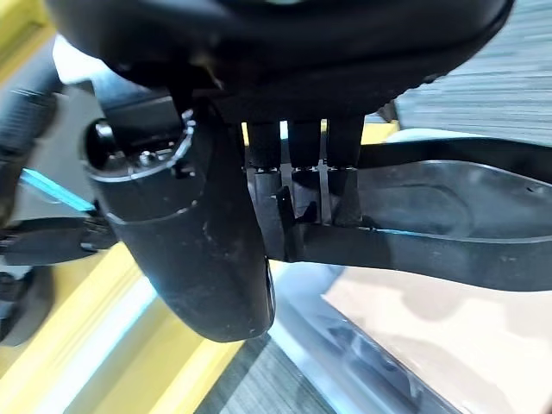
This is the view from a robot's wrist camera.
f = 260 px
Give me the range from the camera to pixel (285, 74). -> 5.1 cm
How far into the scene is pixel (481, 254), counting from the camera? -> 9.3 cm
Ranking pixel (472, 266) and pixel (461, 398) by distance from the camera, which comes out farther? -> Pixel (461, 398)
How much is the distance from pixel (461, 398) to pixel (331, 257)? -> 36.0 cm
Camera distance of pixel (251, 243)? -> 7.0 cm
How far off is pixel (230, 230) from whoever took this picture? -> 6.3 cm
